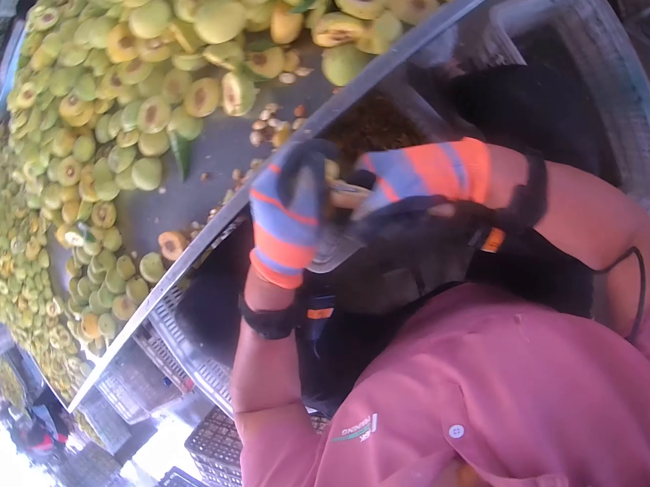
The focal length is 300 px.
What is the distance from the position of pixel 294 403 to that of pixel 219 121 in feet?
1.36

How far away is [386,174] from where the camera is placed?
0.24 m

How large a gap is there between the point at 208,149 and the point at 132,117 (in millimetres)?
153

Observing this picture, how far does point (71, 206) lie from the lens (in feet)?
1.59

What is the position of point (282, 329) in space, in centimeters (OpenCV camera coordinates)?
(-4.5, 9.3, 31.7)

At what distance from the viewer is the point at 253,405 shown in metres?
0.33

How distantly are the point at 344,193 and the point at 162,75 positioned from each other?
36.1cm

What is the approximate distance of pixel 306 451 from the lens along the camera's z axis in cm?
26.0

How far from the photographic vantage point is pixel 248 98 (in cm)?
35.2

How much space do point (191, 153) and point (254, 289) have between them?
0.874ft

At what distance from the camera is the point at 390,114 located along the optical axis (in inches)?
25.19

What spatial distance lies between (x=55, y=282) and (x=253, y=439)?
3.230 feet

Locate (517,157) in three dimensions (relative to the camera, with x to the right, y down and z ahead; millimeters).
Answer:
(168, -74, 218)

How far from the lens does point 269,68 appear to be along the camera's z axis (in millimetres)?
339

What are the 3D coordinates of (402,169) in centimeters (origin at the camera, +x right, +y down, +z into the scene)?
(6.4, -6.0, 23.6)

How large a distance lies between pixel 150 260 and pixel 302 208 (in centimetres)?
38.5

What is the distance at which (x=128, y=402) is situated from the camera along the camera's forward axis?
45.40 inches

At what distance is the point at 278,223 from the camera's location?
10.15 inches
